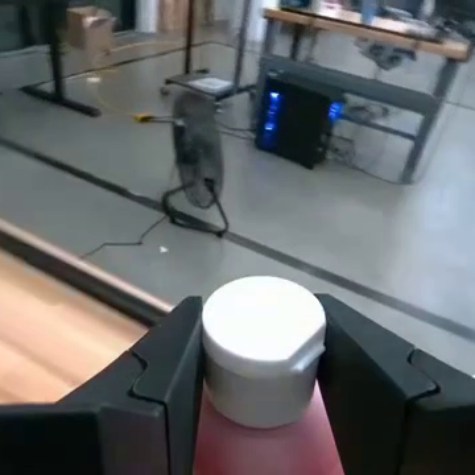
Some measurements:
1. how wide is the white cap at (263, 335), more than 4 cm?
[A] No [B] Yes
A
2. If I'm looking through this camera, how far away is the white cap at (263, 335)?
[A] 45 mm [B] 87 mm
B
